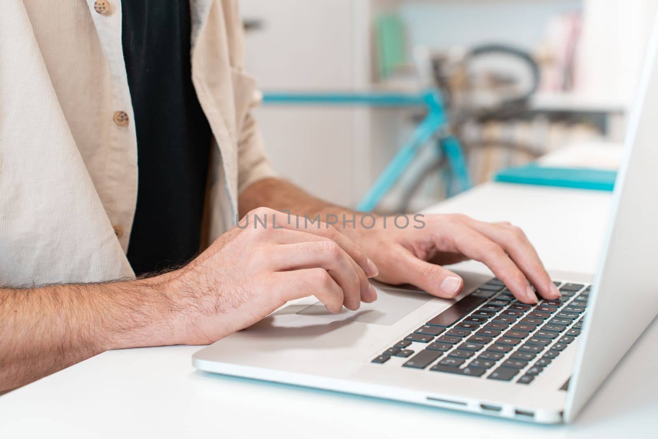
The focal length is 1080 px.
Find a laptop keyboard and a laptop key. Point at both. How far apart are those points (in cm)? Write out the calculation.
Laptop keyboard: pixel (496, 335), depth ≈ 73.7 cm
Laptop key: pixel (457, 311), depth ≈ 79.6 cm
Offset in the image plane ≈ 2.2 cm
Depth offset = 79.6 - 73.7 = 5.9 cm
Straight-line distance = sqrt(offset in the image plane^2 + depth offset^2) = sqrt(2.2^2 + 5.9^2) = 6.3 cm
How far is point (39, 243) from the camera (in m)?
0.894
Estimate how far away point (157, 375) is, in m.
0.717
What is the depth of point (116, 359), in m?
0.746
